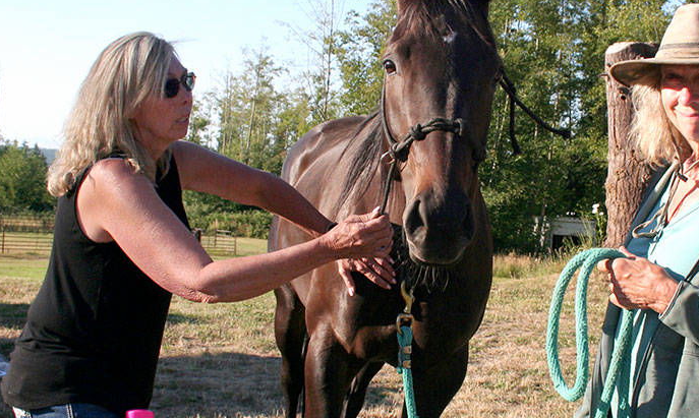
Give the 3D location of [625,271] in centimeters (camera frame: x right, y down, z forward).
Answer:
(63, 14, 166)

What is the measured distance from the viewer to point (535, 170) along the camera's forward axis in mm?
27061

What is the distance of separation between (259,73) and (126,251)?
48104mm

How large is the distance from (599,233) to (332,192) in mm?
11507

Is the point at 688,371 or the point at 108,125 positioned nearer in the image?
the point at 688,371

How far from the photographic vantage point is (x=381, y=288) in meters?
2.80

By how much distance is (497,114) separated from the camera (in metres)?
22.8

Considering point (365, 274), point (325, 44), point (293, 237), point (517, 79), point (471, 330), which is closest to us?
point (365, 274)

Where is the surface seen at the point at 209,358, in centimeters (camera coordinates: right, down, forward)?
(-136, 148, 765)

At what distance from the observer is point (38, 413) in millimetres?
2088

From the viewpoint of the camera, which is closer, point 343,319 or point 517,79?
point 343,319

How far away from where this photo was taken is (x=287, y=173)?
545 cm

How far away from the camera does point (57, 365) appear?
2.06m

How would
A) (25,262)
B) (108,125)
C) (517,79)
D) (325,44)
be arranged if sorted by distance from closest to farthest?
(108,125) < (25,262) < (517,79) < (325,44)

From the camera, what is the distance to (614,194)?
16.7ft

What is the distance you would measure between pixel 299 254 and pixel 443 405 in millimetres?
1508

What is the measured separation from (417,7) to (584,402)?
1405 millimetres

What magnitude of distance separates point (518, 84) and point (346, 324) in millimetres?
26485

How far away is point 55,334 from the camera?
2.09m

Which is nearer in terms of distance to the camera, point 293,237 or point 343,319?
point 343,319

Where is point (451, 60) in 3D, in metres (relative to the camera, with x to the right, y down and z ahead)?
(0.33, -0.47, 2.40)

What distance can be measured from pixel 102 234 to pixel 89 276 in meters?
0.12

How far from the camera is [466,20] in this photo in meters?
2.52
